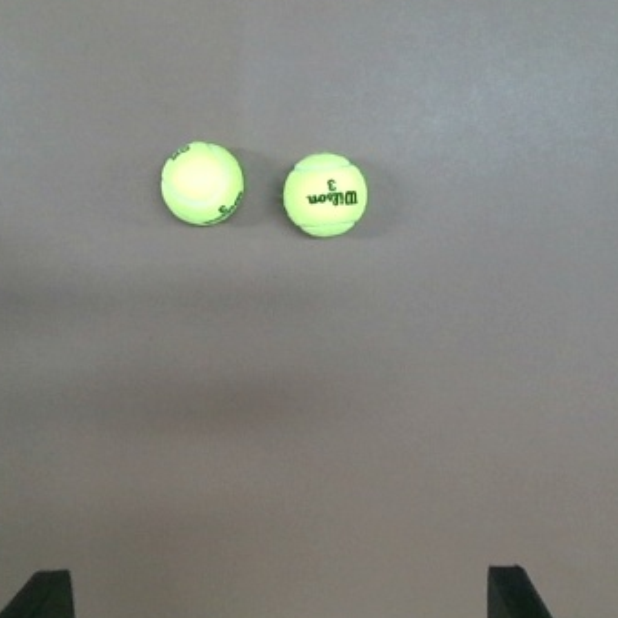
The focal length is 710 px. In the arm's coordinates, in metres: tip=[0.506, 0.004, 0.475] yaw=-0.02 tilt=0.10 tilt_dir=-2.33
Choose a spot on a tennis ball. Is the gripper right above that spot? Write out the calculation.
Tennis ball: pixel (326, 189)
Spot straight below the gripper: (345, 291)
Offset right in the image: about -0.013 m
Offset up in the image: about 0.090 m
Image right, in the arm's axes = (cos(yaw), sin(yaw)) = (cos(-0.02), sin(-0.02)) = (1.000, -0.020)
Image up, in the arm's axes = (-sin(yaw), cos(yaw)) = (0.020, 1.000)
Move = offset right * image right + offset up * image up = -0.013 * (1.000, -0.020) + 0.090 * (0.020, 1.000) = (-0.011, 0.090) m
Goal = tip + move = (0.506, 0.004) + (-0.011, 0.090) = (0.495, 0.094) m
Length of the move = sqrt((-0.011)^2 + 0.090^2) = 0.091 m
Lined up (within 0.02 m)? 0.091 >= 0.02, so no
